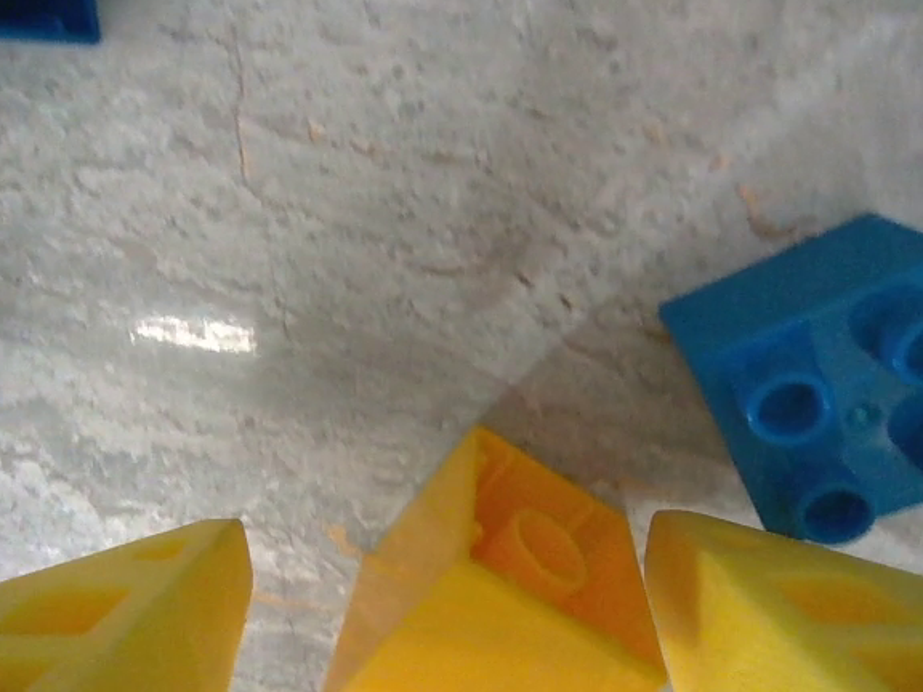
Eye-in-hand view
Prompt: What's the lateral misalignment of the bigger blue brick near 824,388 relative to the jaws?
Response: 4.6 centimetres to the right

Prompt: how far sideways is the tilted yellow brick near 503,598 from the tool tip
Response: 0.7 centimetres to the right

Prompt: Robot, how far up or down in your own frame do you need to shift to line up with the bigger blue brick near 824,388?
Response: 3.0 centimetres up

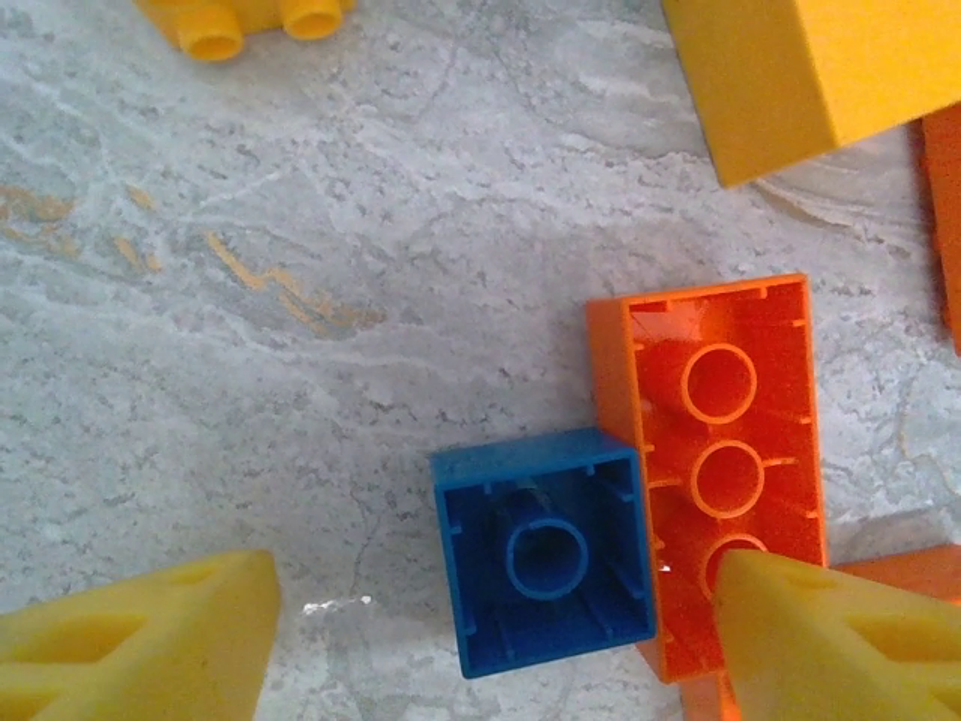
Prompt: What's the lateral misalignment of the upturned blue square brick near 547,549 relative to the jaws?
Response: 0.9 centimetres to the right

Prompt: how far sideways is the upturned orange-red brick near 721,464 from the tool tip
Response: 3.9 centimetres to the right

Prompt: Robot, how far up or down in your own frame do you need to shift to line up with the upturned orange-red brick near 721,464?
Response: 1.2 centimetres up

